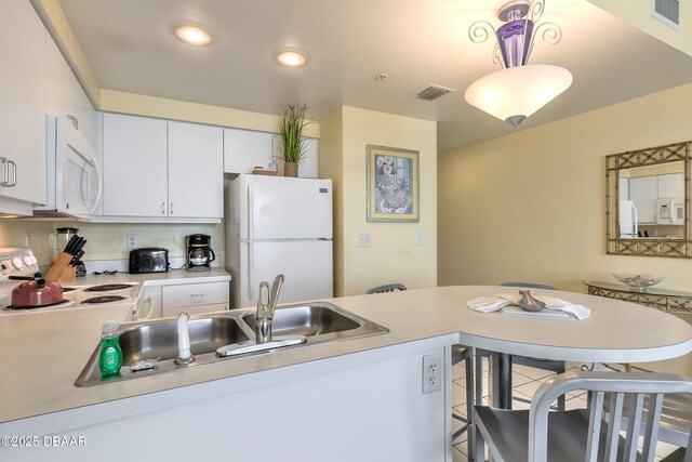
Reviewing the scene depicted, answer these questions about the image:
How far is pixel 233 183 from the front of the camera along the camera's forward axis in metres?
2.78

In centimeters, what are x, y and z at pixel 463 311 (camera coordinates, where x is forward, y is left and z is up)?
(141, -50, -34)

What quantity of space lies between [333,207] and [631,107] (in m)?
2.52

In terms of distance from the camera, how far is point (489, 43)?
1.88 meters

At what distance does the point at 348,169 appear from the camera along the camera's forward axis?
111 inches

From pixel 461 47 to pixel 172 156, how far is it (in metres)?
2.27

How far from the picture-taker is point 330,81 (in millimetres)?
2365

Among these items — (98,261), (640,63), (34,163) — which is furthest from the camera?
(98,261)

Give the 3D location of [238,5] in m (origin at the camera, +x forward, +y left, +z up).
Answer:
(1.58, 0.51, 1.07)

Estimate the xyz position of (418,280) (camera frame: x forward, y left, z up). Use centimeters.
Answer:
(320, -70, -48)

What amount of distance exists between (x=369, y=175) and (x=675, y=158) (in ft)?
7.33

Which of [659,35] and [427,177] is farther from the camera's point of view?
[427,177]

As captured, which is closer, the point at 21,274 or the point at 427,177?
the point at 21,274

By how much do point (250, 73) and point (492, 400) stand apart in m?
2.38

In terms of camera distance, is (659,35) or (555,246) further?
(555,246)

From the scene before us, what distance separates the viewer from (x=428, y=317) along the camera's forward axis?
1303mm

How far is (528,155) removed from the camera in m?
3.45

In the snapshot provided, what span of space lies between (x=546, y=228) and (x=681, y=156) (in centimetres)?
112

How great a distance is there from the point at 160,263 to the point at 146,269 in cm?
11

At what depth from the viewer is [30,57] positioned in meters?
1.30

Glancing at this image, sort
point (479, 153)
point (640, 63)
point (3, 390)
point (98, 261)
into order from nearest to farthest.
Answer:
point (3, 390)
point (640, 63)
point (98, 261)
point (479, 153)

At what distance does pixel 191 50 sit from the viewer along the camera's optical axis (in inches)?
77.2

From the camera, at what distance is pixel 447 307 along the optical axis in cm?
147
